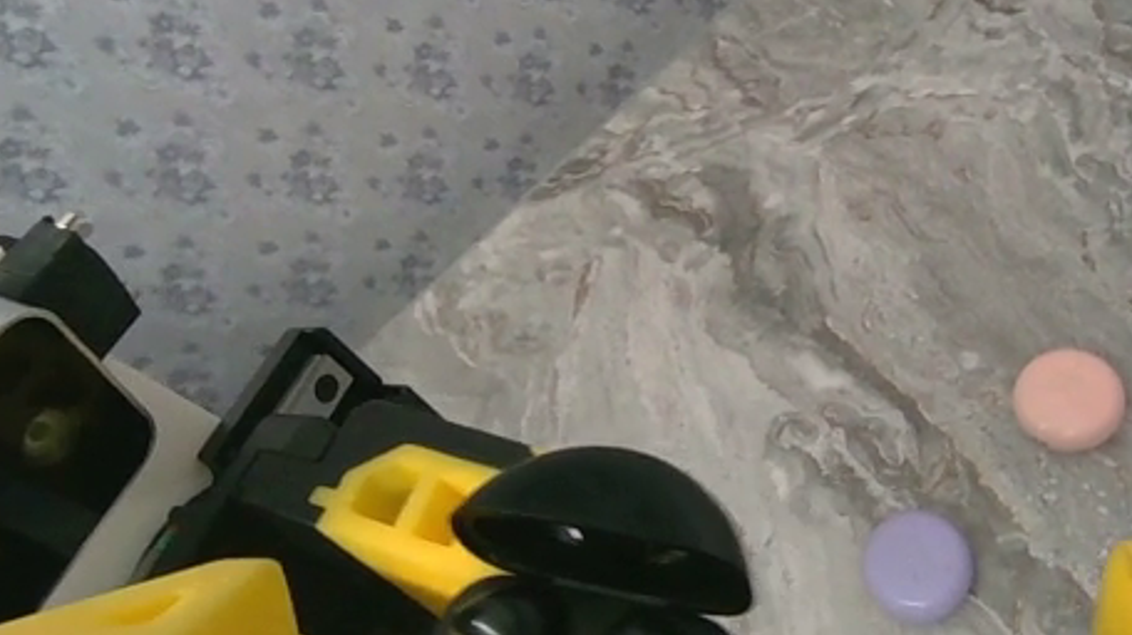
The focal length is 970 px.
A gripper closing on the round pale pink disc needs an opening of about 4.7 cm.
